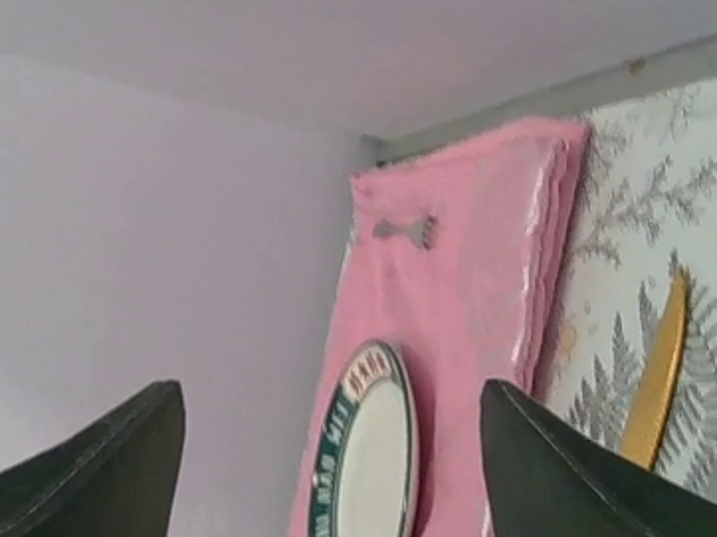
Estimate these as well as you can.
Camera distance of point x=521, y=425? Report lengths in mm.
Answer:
Point x=521, y=425 sits about 117 mm away.
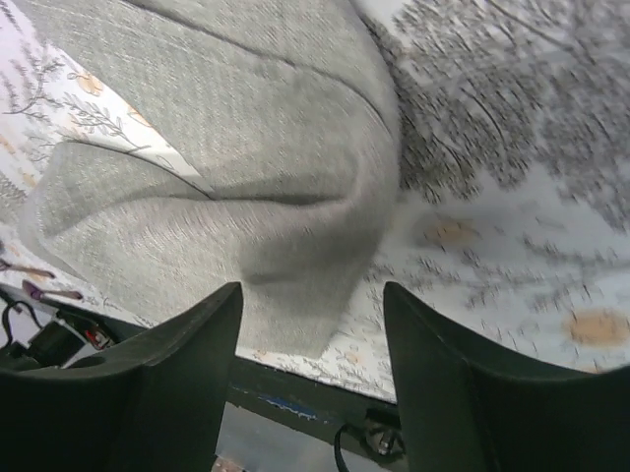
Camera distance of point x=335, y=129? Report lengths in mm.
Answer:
Point x=335, y=129 sits about 140 mm away.
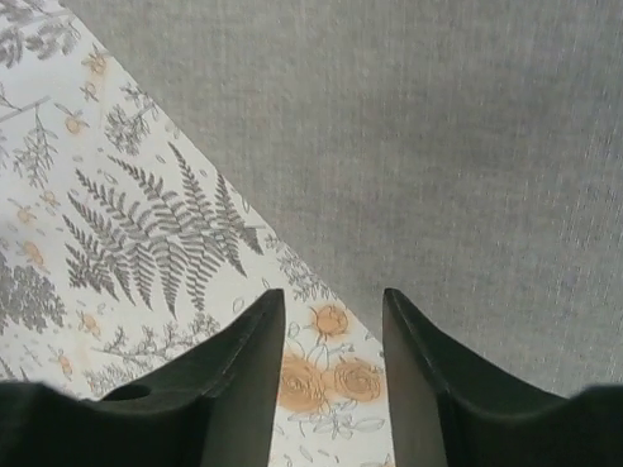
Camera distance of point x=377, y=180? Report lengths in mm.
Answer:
Point x=377, y=180 sits about 212 mm away.
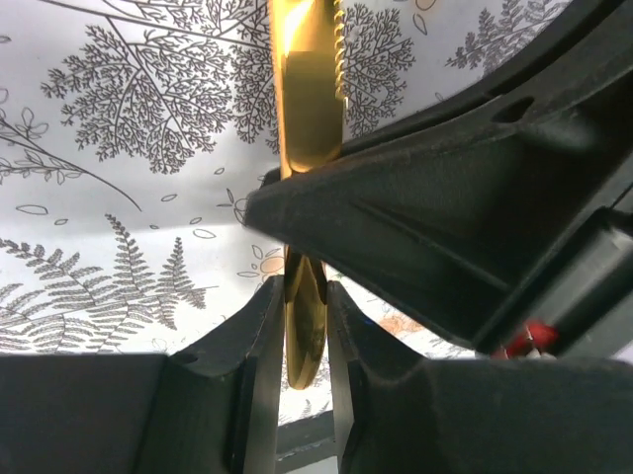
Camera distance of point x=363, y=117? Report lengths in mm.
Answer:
Point x=363, y=117 sits about 154 mm away.
